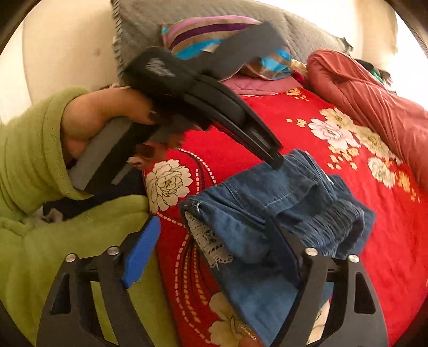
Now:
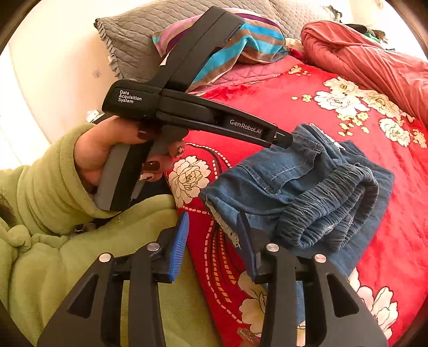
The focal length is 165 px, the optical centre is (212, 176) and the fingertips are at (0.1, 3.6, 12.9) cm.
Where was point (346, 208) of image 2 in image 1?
[337, 242]
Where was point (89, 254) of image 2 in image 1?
[55, 252]
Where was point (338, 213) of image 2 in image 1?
[330, 246]
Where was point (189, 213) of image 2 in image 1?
[162, 221]
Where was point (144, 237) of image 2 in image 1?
[112, 240]
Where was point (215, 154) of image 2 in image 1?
[200, 163]
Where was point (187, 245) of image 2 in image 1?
[156, 256]
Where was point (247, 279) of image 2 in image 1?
[222, 300]
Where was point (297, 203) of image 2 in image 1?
[297, 231]
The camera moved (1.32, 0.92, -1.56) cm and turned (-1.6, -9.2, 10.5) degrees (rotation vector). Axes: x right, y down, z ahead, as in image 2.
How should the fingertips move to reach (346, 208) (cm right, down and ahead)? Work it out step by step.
Same point in image 1: (337, 242)
Lens distortion: too large to triangulate
Depth by eye ≈ 11.1 cm
Right of the camera ≈ 12.2 cm
Down from the camera ≈ 3.0 cm
From the fingertips = (right, down, depth) - fingertips = (12.2, 3.0, 11.1) - (0.1, 3.6, 12.9) = (12.1, -0.6, -1.8) cm
Is that point where the fingertips would close? no
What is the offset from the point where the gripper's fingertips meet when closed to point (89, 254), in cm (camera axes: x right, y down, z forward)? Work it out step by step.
Same point in image 1: (55, 252)
Lens distortion: too large to triangulate
Depth by eye ≈ 15.3 cm
Right of the camera ≈ -16.2 cm
Down from the camera ≈ 10.4 cm
From the fingertips = (right, down, depth) - fingertips = (-16.2, 10.4, 15.3) - (0.1, 3.6, 12.9) = (-16.3, 6.8, 2.4) cm
Is that point where the fingertips would close? no
